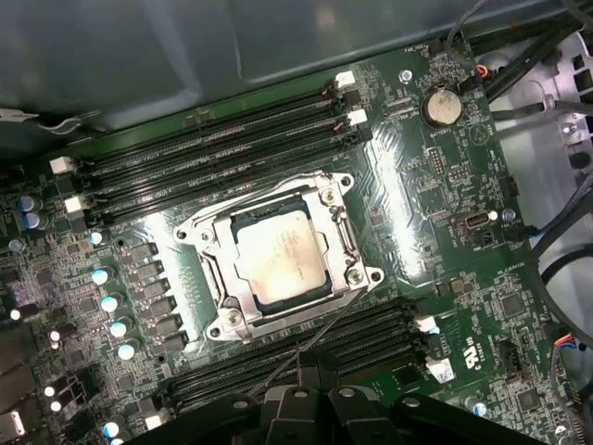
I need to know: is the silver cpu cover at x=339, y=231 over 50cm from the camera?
no
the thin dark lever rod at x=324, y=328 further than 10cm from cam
yes
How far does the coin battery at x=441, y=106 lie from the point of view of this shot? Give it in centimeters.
It's roughly 20.5cm from the lens.
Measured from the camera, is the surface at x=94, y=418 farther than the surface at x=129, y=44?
yes
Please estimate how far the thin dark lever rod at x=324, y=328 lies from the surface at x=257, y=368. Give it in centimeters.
That's roughly 4.3cm.
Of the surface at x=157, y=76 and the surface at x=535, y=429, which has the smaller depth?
The surface at x=157, y=76 is closer.
